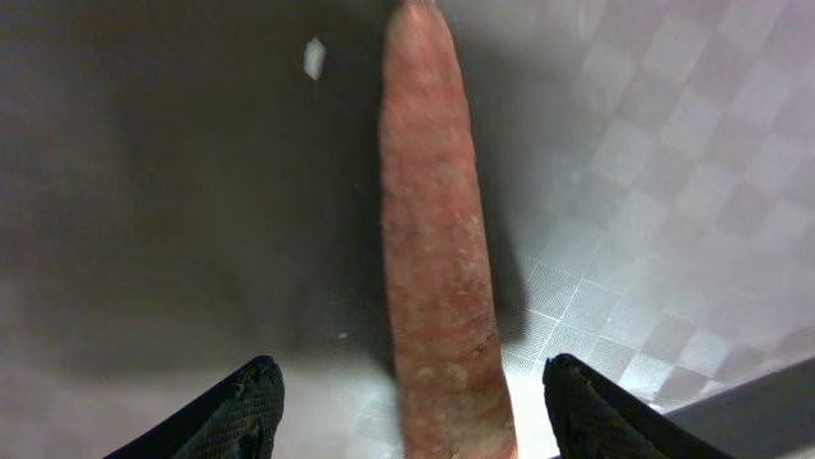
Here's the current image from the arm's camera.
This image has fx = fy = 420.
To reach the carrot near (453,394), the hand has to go right.
